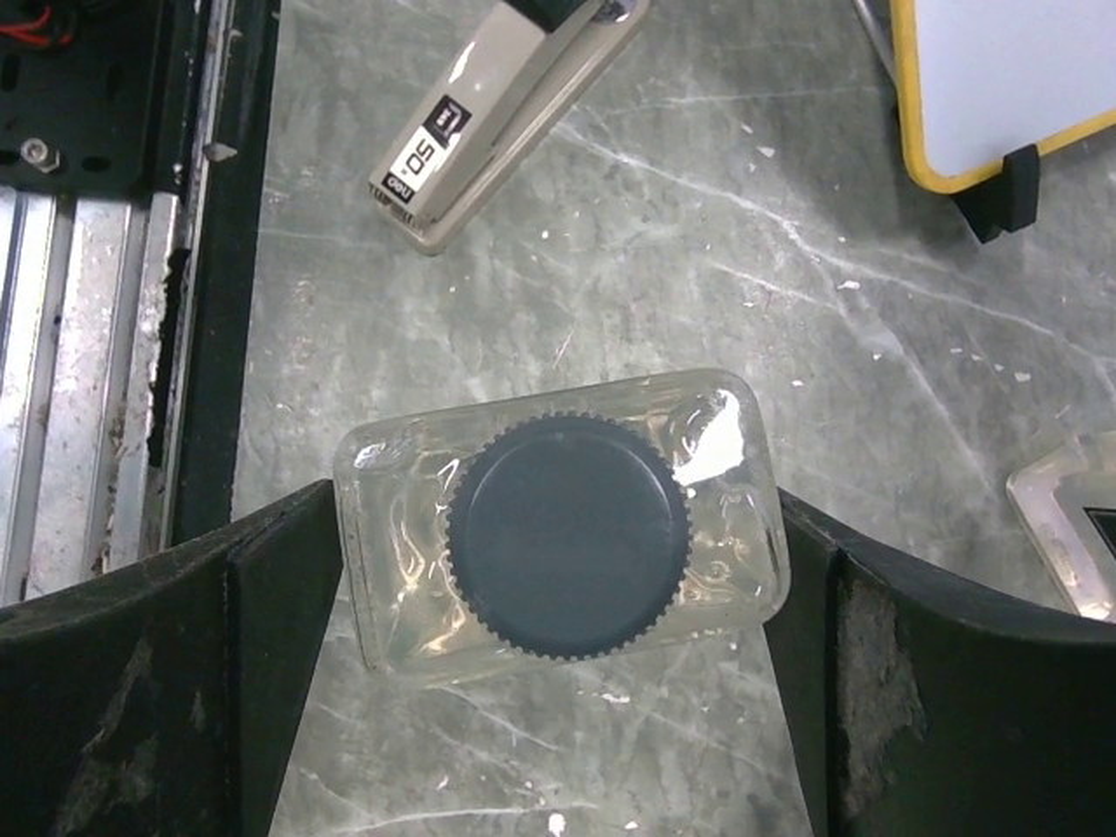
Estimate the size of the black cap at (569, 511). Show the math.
Physical size ≈ 3.4 cm
Opposite edges: (569, 415), (569, 658)
Size in the image = 658 - 415 = 243 px
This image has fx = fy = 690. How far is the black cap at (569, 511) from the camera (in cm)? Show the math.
Depth = focal length * physical size / size in the image = 690 * 3.4 / 243 = 9.7 cm
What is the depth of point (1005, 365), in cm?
28.9
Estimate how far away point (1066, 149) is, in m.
0.299
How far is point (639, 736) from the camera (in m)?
0.267
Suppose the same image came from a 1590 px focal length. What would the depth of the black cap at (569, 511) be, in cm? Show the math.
Depth = focal length * physical size / size in the image = 1590 * 3.4 / 243 = 22.2 cm
